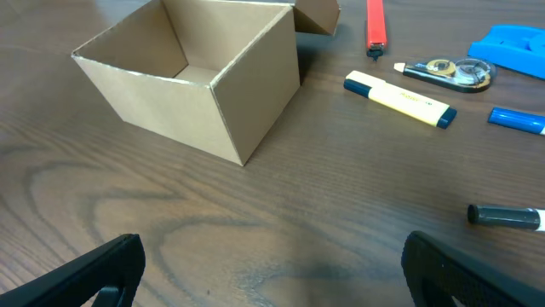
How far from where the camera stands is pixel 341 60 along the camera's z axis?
14.34 inches

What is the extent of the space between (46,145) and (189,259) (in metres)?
0.276

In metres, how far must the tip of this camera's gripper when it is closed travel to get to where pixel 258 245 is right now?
0.135

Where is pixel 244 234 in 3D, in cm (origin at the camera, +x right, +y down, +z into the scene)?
(-2.1, 6.8, 23.1)

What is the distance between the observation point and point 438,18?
1.287 ft

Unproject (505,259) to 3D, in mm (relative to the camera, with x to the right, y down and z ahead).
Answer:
(161, 73, 187)

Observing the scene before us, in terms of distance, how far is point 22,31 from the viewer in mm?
649

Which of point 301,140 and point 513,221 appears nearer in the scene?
point 513,221

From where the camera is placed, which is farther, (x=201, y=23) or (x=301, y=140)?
(x=201, y=23)

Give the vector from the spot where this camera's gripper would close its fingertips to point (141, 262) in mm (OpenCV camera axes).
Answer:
(-46, 5, 5)

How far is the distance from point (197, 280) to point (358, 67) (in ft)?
0.979

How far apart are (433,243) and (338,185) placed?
0.165 metres

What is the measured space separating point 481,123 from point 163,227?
314mm

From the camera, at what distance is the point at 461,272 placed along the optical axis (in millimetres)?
67

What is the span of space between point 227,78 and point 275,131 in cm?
10.1

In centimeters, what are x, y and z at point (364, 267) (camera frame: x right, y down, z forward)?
(6.9, 8.3, 19.9)

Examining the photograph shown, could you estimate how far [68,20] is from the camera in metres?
0.654

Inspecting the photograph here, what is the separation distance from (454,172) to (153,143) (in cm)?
30.7

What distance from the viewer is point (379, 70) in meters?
0.339

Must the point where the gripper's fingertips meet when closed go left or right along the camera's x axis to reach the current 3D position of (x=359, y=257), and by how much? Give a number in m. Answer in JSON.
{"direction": "right", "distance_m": 0.067}

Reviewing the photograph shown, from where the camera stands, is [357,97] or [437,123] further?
[357,97]

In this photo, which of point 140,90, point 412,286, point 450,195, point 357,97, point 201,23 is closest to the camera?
point 412,286

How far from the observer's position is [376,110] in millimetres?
297

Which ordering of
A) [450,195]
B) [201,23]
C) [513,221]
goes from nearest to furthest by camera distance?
[513,221]
[450,195]
[201,23]

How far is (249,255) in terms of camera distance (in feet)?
0.717

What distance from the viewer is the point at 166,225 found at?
24.8 centimetres

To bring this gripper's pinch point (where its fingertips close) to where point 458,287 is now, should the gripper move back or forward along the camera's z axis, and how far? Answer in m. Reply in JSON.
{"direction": "back", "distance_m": 0.026}
